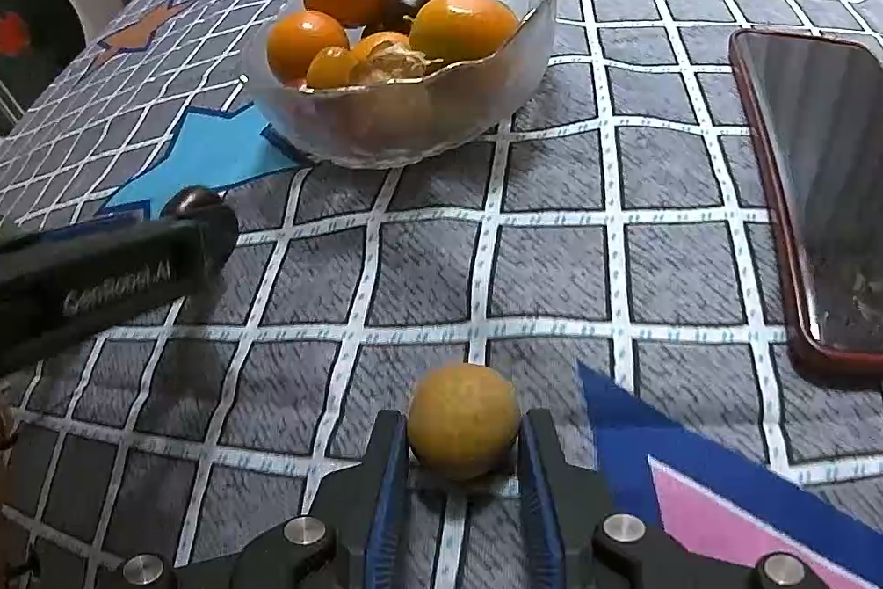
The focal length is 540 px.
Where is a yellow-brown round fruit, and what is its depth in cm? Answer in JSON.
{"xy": [464, 418], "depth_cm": 11.0}
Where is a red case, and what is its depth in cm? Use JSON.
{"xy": [861, 201], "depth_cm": 13.8}
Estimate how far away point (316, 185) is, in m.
0.201
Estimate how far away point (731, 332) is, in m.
0.133
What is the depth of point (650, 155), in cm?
17.5
